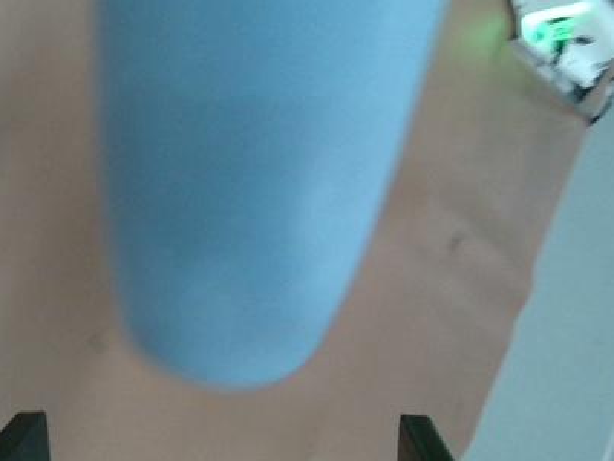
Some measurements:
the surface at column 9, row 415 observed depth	50.0 centimetres
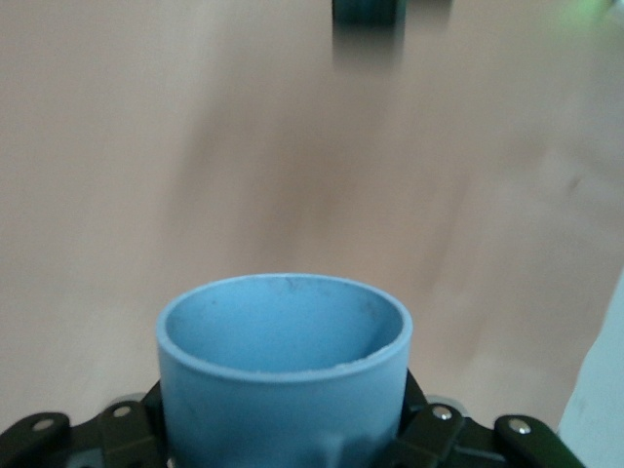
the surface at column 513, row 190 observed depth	57.1 centimetres
